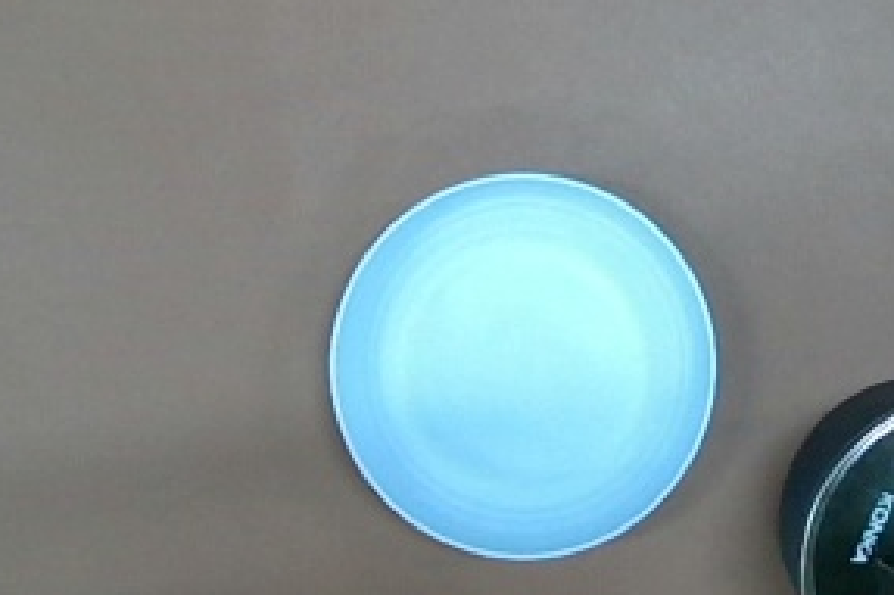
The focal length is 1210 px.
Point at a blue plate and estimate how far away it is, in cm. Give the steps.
Location: (524, 366)
Opposite edges: (328, 367), (718, 367)
Apparent span = 718 - 328 = 390 px
True span ≈ 20.2 cm
Distance from the camera = focal length × true span / apparent span = 1210 × 20.2 / 390 = 62.7 cm
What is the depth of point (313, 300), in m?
0.65
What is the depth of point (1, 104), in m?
0.63
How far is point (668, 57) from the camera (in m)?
0.62
